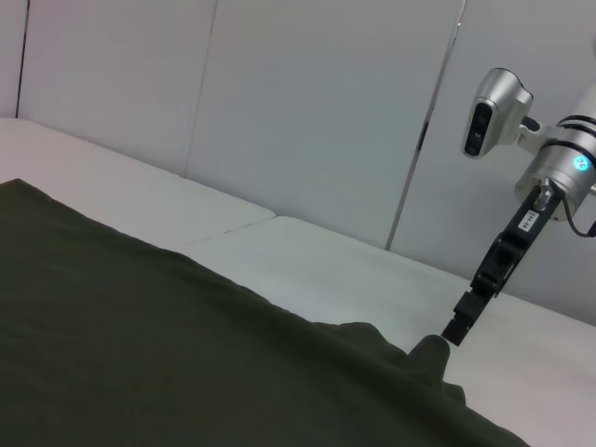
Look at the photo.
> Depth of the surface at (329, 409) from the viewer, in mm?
Depth: 400 millimetres.
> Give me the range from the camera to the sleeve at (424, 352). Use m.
Depth: 0.504 metres.
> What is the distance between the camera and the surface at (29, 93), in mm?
Depth: 1008 millimetres.
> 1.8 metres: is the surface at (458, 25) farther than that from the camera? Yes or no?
no
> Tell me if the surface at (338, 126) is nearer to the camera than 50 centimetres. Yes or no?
no
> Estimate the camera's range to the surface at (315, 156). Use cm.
Around 83.0 centimetres.
